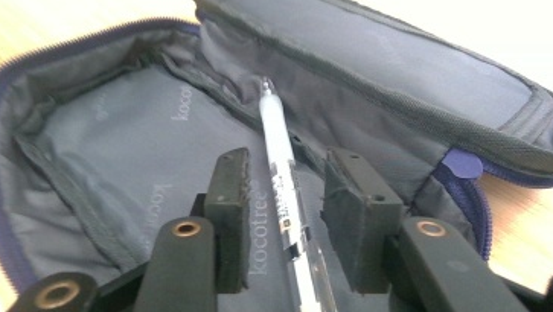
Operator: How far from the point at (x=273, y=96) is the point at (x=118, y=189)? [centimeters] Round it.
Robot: 9 cm
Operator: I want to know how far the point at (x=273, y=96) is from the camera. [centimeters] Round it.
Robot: 17 cm
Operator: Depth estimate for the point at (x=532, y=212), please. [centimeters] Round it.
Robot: 16 cm
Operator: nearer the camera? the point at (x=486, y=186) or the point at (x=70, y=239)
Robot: the point at (x=70, y=239)
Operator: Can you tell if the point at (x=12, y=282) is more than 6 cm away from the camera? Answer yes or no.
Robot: yes
